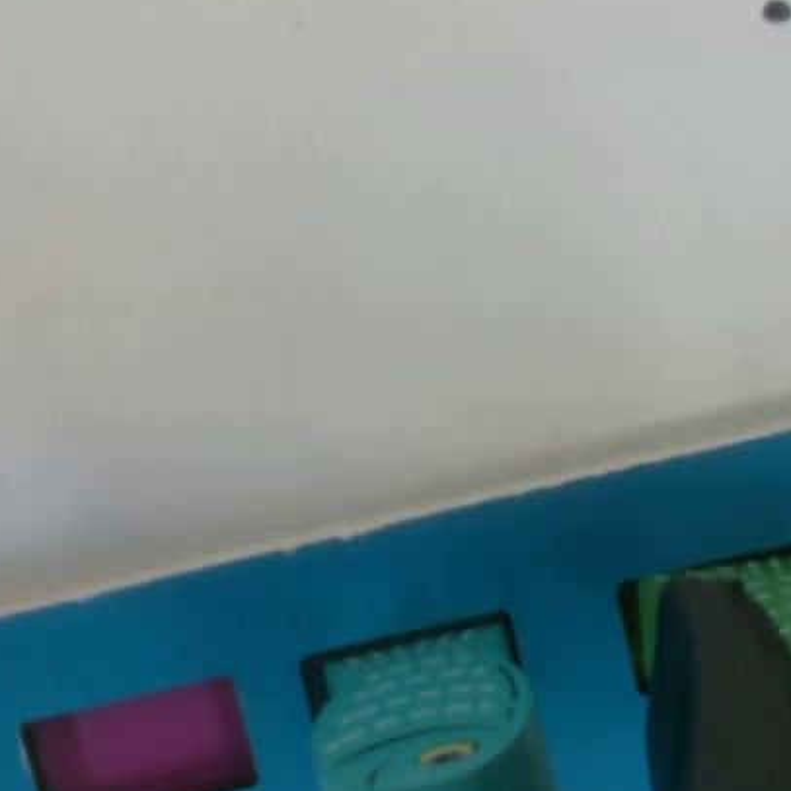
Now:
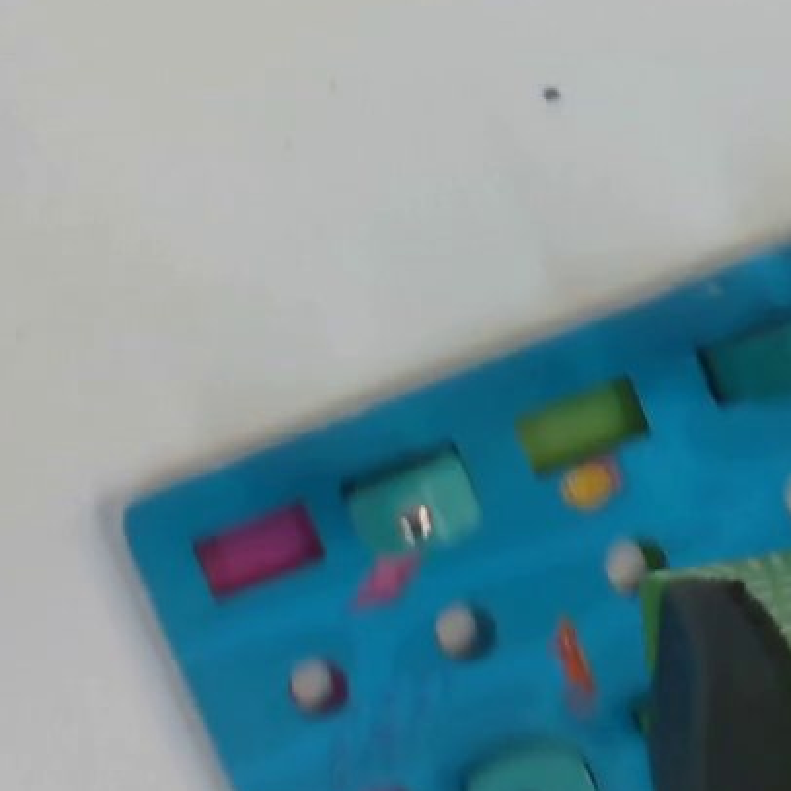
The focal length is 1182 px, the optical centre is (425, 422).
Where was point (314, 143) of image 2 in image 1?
[336, 42]
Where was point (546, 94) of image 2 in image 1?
[757, 19]
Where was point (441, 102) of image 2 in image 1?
[573, 4]
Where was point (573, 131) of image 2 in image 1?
out of view
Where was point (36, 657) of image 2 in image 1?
out of view
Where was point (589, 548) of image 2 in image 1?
out of view
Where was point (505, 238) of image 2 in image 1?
[647, 265]
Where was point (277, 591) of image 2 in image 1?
out of view
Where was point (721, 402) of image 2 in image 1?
out of view
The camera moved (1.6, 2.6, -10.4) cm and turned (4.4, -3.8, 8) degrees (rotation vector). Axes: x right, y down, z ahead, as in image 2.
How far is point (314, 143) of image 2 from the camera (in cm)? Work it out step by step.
In image 1: (336, 42)
Lens distortion: small
Without the rotation = (336, 42) rotated by (-4.4, 3.8, -8) degrees = (371, 151)
Disparity in x = 371 − 314 = 57 px
Pixels from centre = 371 − 425 = -54 px
Depth = (focal length × move right − pixels from centre × move ahead) ÷ disparity = (1182 × 1.6 − (-54) × (-10.4)) ÷ 57 = (1891.2 − 561.6) ÷ 57 = 1329.6 ÷ 57 = 23.3 cm
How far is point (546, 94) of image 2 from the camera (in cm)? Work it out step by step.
In image 1: (757, 19)
Lens distortion: small
Without the rotation = (757, 19) rotated by (-4.4, 3.8, -8) degrees = (780, 64)
Disparity in x = 780 − 546 = 234 px
Pixels from centre = 780 − 425 = 355 px
Depth = (focal length × move right − pixels from centre × move ahead) ÷ disparity = (1182 × 1.6 − 355 × (-10.4)) ÷ 234 = (1891.2 − (-3692)) ÷ 234 = 5583.2 ÷ 234 = 23.9 cm
